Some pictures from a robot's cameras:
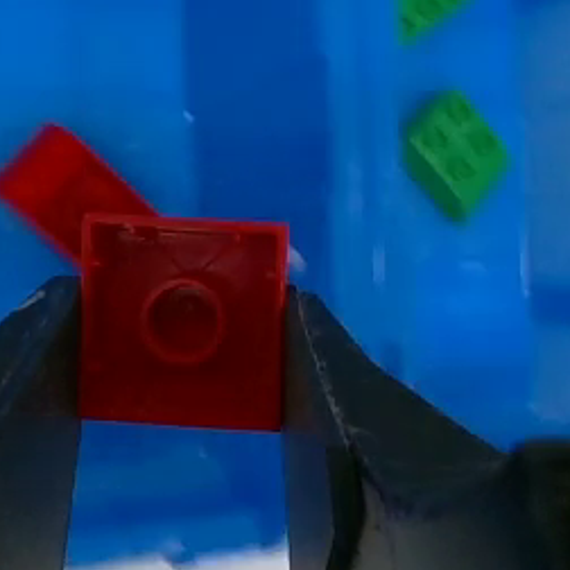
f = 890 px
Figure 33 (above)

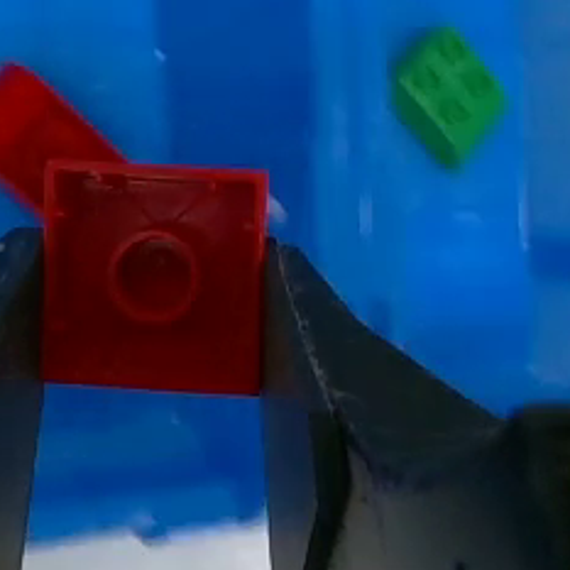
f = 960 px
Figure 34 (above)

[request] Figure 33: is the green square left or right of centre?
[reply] Right.
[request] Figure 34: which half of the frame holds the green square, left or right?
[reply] Right.
